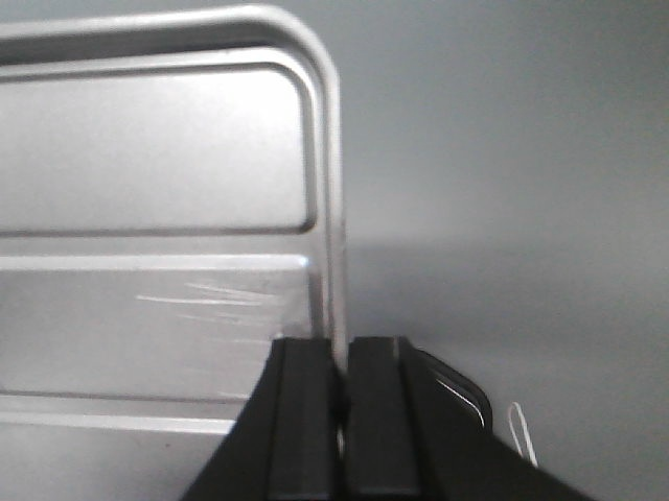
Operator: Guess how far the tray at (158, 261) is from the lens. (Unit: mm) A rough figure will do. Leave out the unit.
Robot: 139
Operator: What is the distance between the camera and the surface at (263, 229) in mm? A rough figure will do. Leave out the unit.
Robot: 134
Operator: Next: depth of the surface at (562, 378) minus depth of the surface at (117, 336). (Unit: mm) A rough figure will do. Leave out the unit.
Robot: 812
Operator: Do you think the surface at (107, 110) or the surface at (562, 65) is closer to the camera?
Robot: surface at (107, 110)
